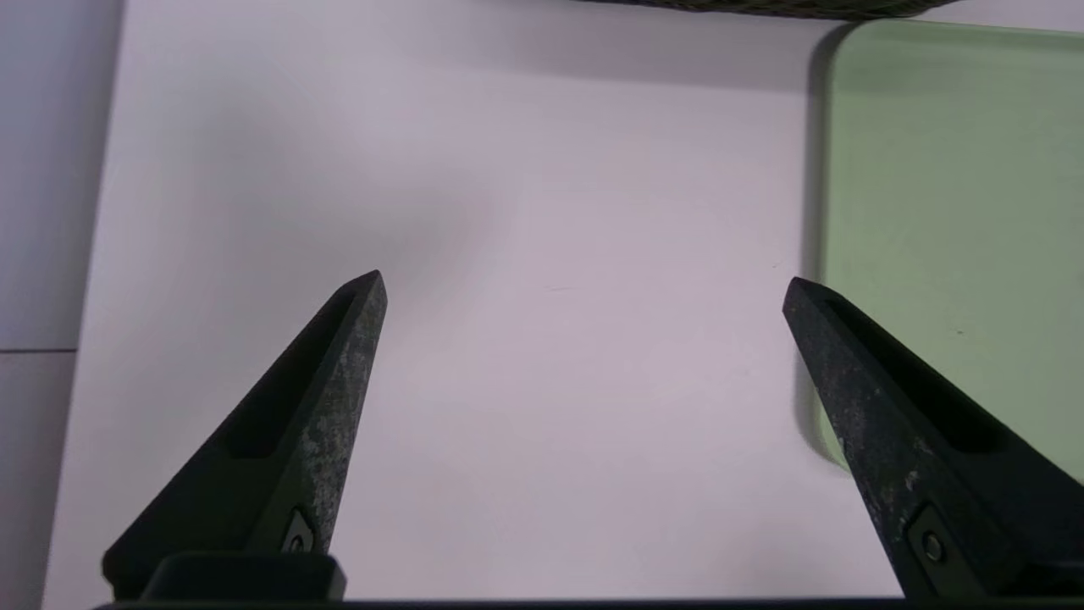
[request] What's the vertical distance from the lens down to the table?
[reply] around 31 cm
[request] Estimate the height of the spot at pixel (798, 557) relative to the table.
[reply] around 0 cm
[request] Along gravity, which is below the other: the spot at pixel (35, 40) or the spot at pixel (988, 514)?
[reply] the spot at pixel (35, 40)
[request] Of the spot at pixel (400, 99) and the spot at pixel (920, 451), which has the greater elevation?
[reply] the spot at pixel (920, 451)
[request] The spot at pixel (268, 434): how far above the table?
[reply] around 23 cm
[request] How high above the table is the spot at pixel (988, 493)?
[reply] around 25 cm
